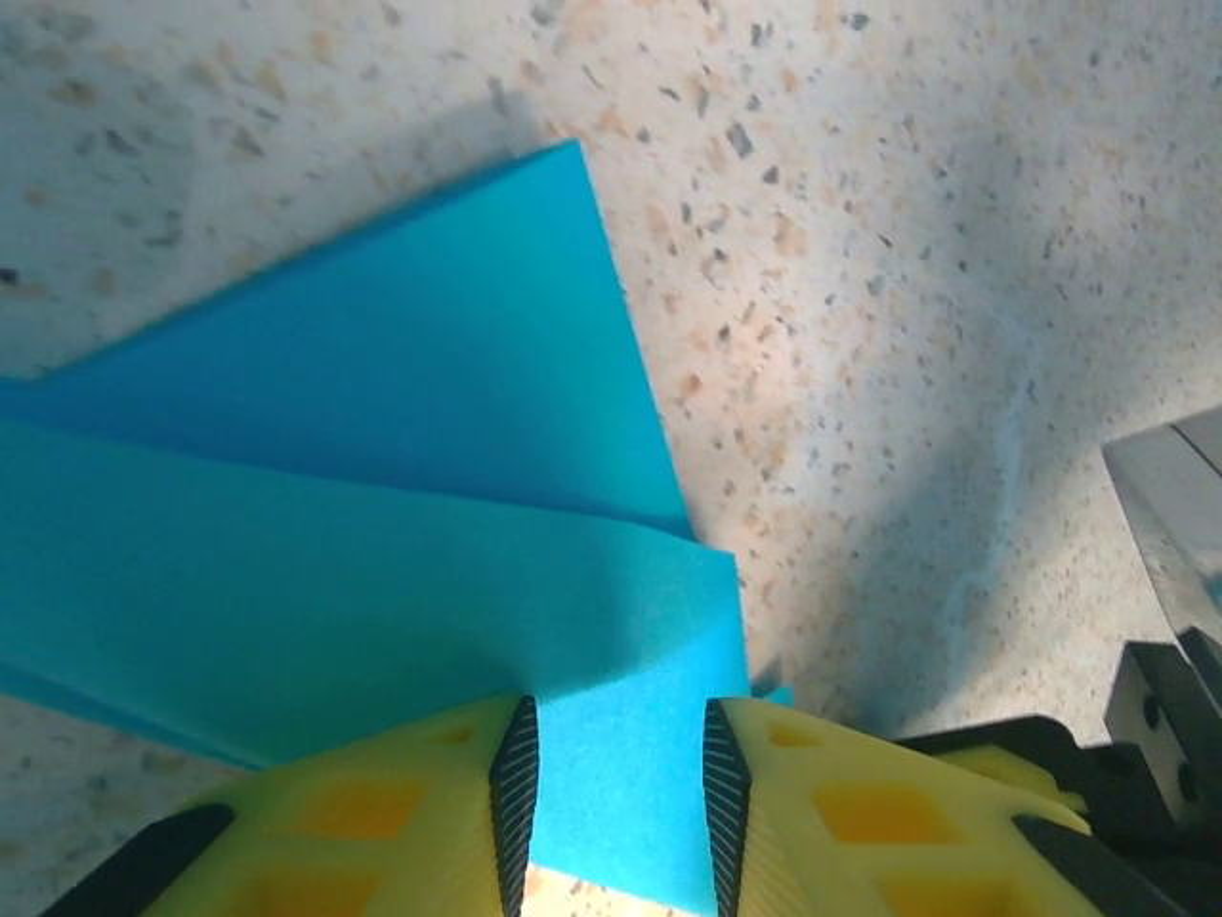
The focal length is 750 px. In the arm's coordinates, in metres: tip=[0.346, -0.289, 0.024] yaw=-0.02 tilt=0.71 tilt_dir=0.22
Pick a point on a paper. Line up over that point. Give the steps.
Paper: pixel (443, 352)
Where the gripper would land: (608, 720)
Error right in the picture ~ -0.016 m
Error up in the picture ~ 0.048 m
Picture right, in the arm's axes = (cos(yaw), sin(yaw)) = (cos(-0.02), sin(-0.02)) = (1.000, -0.020)
Picture up, in the arm's axes = (-sin(yaw), cos(yaw)) = (0.020, 1.000)
Move = error right * picture right + error up * picture up = -0.016 * (1.000, -0.020) + 0.048 * (0.020, 1.000) = (-0.015, 0.048) m
Target = tip + move = (0.346, -0.289) + (-0.015, 0.048) = (0.331, -0.241) m
Length of the move = sqrt((-0.015)**2 + 0.048**2) = 0.050 m
Lined up already (within 0.02 m)? 0.050 >= 0.02, so no
